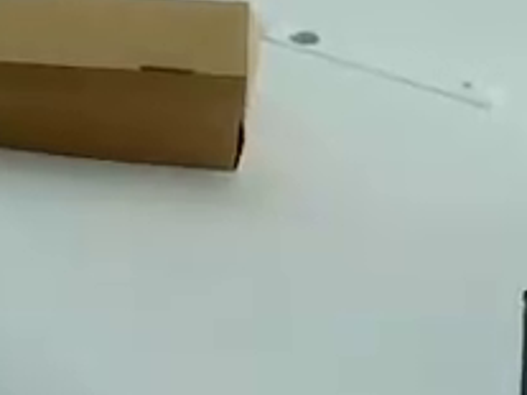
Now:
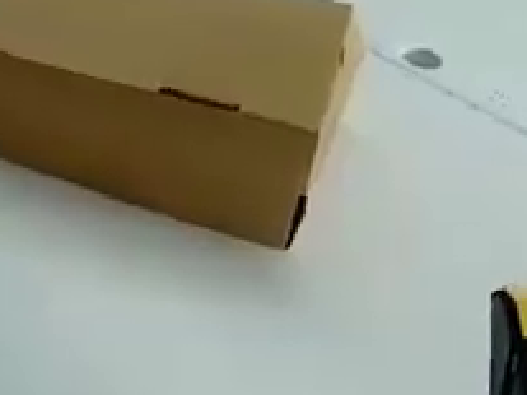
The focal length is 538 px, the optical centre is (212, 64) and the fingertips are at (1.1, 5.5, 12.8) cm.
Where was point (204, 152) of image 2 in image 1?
[167, 109]
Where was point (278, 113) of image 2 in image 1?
[222, 70]
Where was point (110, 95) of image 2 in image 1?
[101, 80]
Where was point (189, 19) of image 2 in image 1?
[141, 26]
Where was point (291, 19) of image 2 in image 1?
[206, 15]
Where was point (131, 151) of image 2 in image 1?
[117, 118]
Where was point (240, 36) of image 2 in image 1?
[180, 32]
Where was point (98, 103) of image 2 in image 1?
[84, 90]
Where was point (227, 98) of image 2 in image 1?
[185, 65]
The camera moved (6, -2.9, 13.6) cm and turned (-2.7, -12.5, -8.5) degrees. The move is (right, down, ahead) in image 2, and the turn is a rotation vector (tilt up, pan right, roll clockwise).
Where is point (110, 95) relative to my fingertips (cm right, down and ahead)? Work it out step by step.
Same point in image 1: (101, 80)
Lens distortion: small
With the camera's turn undone = (101, 80) rotated by (2.7, 12.5, 8.5) degrees = (220, 47)
Disparity in x = 220 − 110 = 110 px
Pixels from centre = 220 − 212 = 8 px
Depth = (focal length × move right − pixels from centre × move ahead) ÷ disparity = (538 × 6 − 8 × 13.6) ÷ 110 = (3228 − 108.8) ÷ 110 = 3119.2 ÷ 110 = 28.4 cm
Right of the camera = (x − centre x) × depth ÷ focal length = (110 − 212) × 28.4 ÷ 538 = -5.4 cm
Down from the camera = (y − centre y) × depth ÷ focal length = (95 − 64) × 28.4 ÷ 538 = 1.6 cm
From the fingertips = (right, down, depth) − fingertips = (-5.4, 1.6, 28.4) − (1.1, 5.5, 12.8) = (-6.5, -3.9, 15.6) cm
Between the fingers? no
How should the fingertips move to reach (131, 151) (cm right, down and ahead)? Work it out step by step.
Same point in image 1: (117, 118)
Lens distortion: small
With the camera's turn undone = (117, 118) rotated by (2.7, 12.5, 8.5) degrees = (230, 86)
Disparity in x = 230 − 131 = 99 px
Pixels from centre = 230 − 212 = 18 px
Depth = (focal length × move right − pixels from centre × move ahead) ÷ disparity = (538 × 6 − 18 × 13.6) ÷ 99 = (3228 − 244.8) ÷ 99 = 2983.2 ÷ 99 = 30.1 cm
Right of the camera = (x − centre x) × depth ÷ focal length = (131 − 212) × 30.1 ÷ 538 = -4.5 cm
Down from the camera = (y − centre y) × depth ÷ focal length = (151 − 64) × 30.1 ÷ 538 = 4.9 cm
From the fingertips = (right, down, depth) − fingertips = (-4.5, 4.9, 30.1) − (1.1, 5.5, 12.8) = (-5.6, -0.6, 17.3) cm
Between the fingers? no
